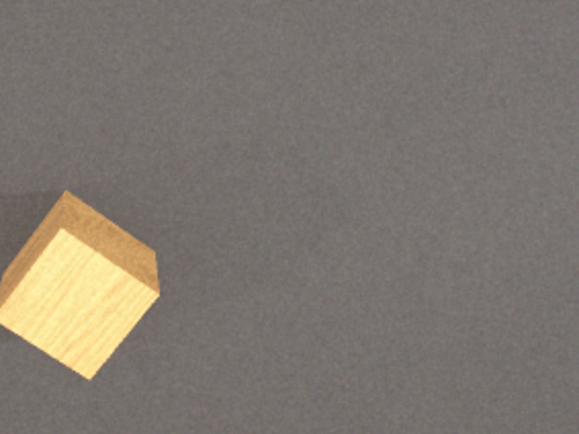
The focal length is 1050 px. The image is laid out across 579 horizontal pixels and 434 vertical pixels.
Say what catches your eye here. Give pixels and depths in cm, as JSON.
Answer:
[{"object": "cube", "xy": [78, 285], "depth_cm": 38.7}]

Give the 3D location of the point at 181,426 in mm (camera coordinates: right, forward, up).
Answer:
(-48, 466, -94)

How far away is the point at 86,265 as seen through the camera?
385 millimetres

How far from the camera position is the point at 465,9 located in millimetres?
423

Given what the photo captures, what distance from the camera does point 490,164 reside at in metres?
0.446

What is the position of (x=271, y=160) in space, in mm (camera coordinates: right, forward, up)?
(-8, 431, 23)

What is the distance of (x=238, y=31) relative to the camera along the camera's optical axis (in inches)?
16.20

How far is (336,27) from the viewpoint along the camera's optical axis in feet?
1.369

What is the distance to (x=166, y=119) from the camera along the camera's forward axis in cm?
41.8

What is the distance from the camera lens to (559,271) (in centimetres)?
46.8

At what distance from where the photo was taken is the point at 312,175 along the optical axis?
17.15 inches
